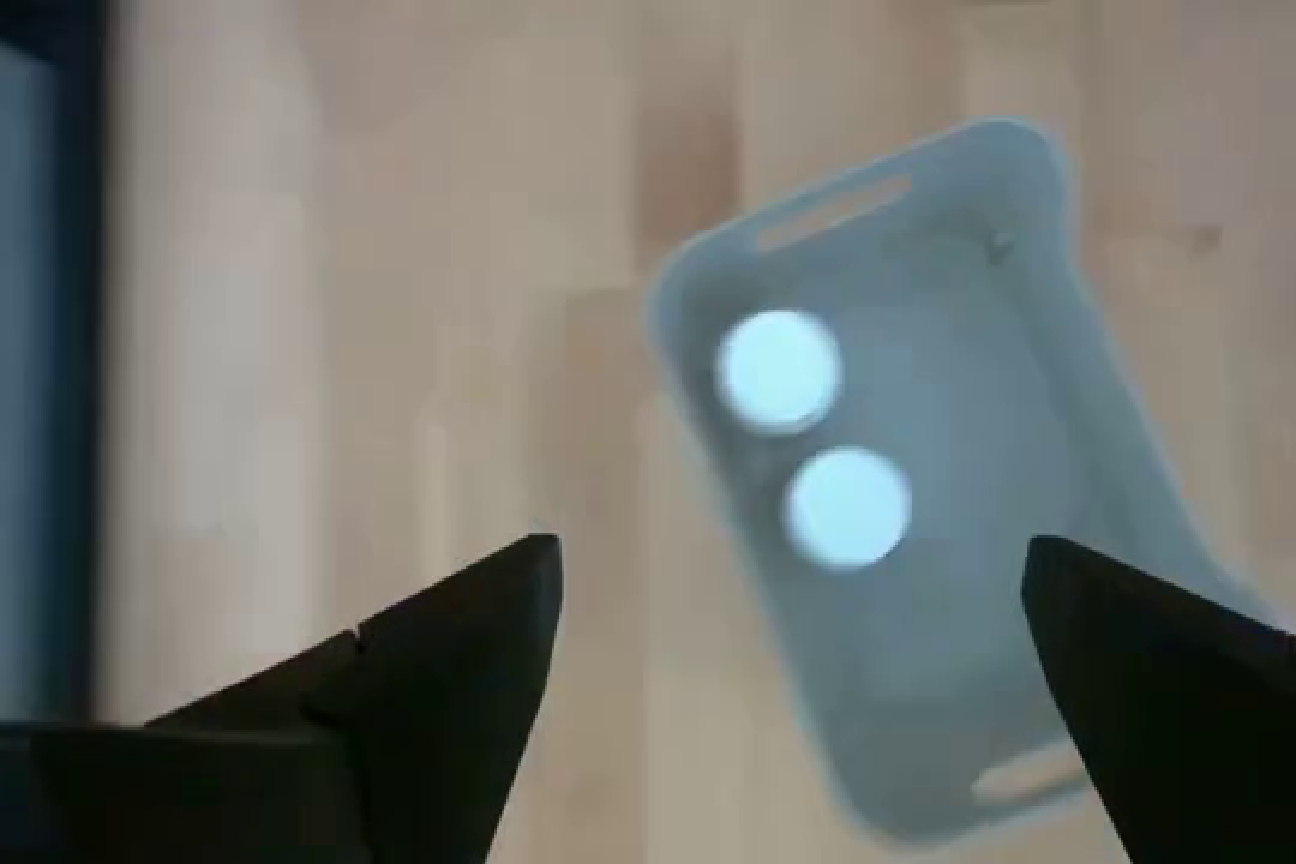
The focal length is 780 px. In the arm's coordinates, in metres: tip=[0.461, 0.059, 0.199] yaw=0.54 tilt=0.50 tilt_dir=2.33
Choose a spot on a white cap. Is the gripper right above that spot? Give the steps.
White cap: at (776, 363)
Where the gripper would land: (812, 561)
Gap right in the picture ≈ -0.010 m
Gap up in the picture ≈ 0.061 m
Picture right, in the arm's axes = (cos(yaw), sin(yaw)) = (cos(0.54), sin(0.54)) = (0.858, 0.514)
Picture up, in the arm's axes = (-sin(yaw), cos(yaw)) = (-0.514, 0.858)
Move = gap right * picture right + gap up * picture up = -0.010 * (0.858, 0.514) + 0.061 * (-0.514, 0.858) = (-0.040, 0.047) m
New position = tip + move = (0.461, 0.059) + (-0.040, 0.047) = (0.421, 0.106) m
Distance to move = sqrt((-0.040)^2 + 0.047^2) = 0.062 m
Lined up (within 0.02 m)? 0.062 >= 0.02, so no
